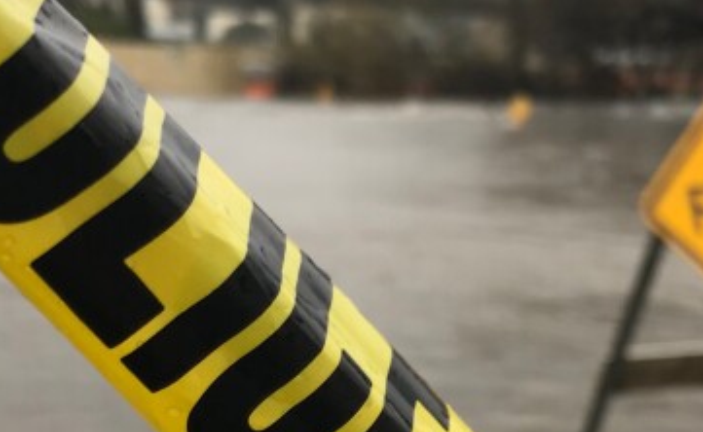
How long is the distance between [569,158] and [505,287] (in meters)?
12.4

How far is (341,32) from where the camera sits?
4510 centimetres

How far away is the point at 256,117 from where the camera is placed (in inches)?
1211

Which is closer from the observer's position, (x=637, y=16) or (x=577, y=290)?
(x=577, y=290)

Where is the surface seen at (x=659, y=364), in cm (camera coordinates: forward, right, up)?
(516, 119, -58)

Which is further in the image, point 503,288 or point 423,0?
point 423,0

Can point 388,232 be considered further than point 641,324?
Yes

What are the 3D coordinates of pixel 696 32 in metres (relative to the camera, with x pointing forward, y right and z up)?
(38.26, 9.82, 5.25)

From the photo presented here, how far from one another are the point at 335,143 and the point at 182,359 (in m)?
21.3

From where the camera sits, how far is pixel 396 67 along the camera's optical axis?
44523mm

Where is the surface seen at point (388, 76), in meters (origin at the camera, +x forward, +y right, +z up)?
(44.43, 1.23, 4.51)

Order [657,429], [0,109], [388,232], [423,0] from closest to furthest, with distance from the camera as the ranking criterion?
[0,109] → [657,429] → [388,232] → [423,0]

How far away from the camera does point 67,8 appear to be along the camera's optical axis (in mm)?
1616

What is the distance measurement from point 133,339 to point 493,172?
55.9ft

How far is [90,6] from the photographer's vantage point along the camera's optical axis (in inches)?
84.9

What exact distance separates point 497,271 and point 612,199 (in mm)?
5659

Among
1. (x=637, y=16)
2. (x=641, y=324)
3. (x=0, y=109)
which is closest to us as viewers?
(x=0, y=109)

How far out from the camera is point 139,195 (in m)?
1.44

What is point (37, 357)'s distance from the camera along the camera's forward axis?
6721 mm

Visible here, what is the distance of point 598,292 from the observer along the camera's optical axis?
901cm

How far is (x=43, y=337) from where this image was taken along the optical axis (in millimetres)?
7134

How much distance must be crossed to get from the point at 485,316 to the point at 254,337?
658 centimetres

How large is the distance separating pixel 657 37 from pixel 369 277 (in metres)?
31.8
